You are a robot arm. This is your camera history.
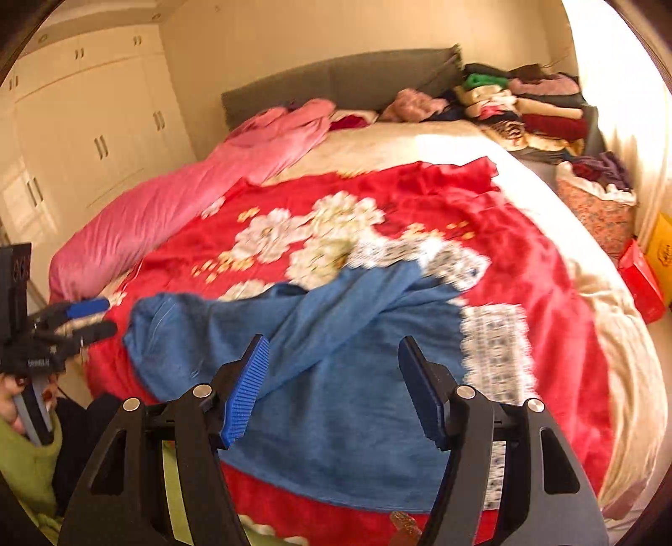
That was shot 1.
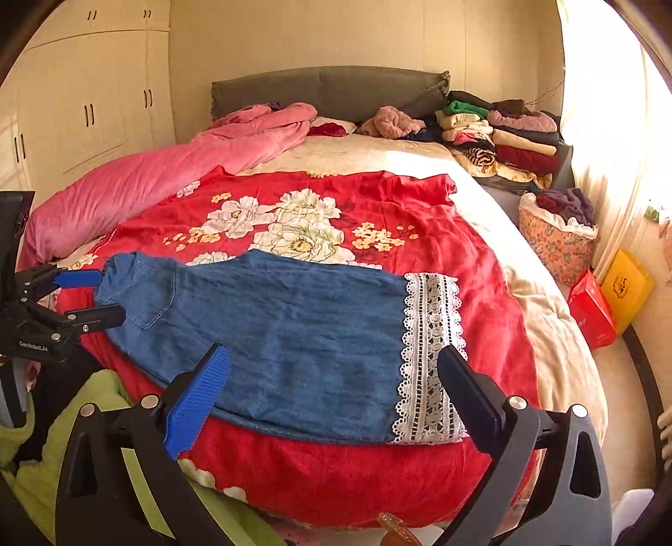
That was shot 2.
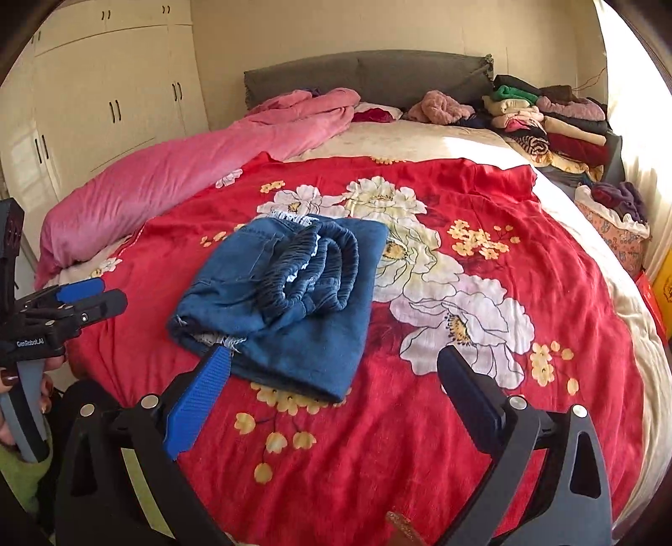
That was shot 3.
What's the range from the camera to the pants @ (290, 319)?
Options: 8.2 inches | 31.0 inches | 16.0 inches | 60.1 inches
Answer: 8.2 inches
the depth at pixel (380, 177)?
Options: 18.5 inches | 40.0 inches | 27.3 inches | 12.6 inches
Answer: 18.5 inches
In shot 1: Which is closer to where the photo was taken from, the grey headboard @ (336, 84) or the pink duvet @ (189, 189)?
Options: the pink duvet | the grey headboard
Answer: the pink duvet
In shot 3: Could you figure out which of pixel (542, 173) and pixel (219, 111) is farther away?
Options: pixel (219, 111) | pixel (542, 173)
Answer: pixel (219, 111)
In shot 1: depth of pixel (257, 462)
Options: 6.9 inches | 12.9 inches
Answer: 6.9 inches
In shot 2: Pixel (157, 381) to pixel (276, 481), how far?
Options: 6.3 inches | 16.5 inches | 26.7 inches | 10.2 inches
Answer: 6.3 inches
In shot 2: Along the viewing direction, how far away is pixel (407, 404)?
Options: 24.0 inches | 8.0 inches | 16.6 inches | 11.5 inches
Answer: 8.0 inches
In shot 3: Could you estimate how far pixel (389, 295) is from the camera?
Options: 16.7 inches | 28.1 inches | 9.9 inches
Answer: 9.9 inches
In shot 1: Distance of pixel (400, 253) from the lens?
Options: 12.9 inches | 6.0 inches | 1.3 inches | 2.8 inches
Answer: 12.9 inches
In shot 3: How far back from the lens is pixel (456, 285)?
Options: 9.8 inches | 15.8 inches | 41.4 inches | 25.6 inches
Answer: 9.8 inches
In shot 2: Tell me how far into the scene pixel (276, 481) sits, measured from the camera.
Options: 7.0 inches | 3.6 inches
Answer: 7.0 inches
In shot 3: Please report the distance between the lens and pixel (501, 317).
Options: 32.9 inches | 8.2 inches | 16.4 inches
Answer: 8.2 inches
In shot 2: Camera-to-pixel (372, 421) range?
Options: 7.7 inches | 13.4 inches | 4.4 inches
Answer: 7.7 inches
